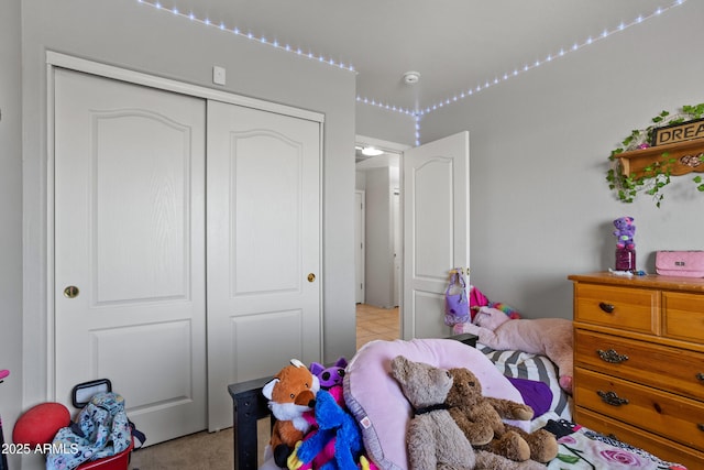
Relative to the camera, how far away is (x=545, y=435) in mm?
1091

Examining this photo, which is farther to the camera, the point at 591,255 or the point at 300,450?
the point at 591,255

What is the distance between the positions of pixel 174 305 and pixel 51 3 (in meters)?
1.65

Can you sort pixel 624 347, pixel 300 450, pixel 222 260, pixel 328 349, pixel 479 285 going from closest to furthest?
pixel 300 450
pixel 624 347
pixel 222 260
pixel 328 349
pixel 479 285

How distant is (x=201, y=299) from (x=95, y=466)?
89 centimetres

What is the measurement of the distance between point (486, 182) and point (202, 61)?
2355mm

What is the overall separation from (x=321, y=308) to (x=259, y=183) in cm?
101

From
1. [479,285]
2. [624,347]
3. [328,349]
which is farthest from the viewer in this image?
[479,285]

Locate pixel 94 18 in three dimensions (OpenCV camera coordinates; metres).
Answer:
(-1.34, -1.13, 1.79)

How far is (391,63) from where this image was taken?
2.57m

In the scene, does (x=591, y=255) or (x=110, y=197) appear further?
(x=591, y=255)

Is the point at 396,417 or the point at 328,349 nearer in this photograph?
the point at 396,417

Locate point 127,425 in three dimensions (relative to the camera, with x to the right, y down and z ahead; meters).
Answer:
(-1.08, 0.91, 1.66)

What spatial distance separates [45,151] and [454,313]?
2.74 metres

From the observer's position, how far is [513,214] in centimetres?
281

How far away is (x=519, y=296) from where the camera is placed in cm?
276

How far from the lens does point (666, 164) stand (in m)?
1.96

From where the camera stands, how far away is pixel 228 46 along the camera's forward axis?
2.17 metres

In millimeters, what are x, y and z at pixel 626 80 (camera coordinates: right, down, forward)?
(1729, -970, 2174)

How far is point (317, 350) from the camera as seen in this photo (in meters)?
2.53

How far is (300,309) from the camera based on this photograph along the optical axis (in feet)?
8.14

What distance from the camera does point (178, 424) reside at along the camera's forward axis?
2.06 metres

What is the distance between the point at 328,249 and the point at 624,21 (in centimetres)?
237
